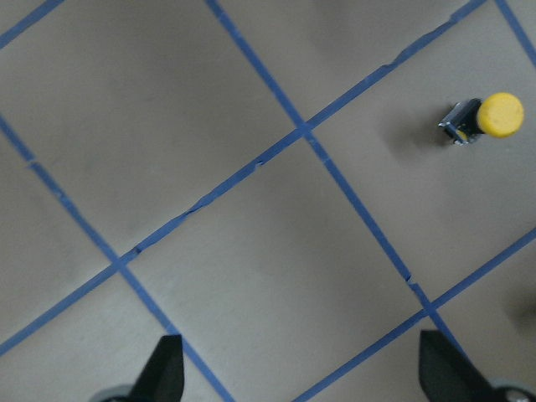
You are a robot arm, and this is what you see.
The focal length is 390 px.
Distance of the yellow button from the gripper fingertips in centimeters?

About 28.8 cm straight-line.

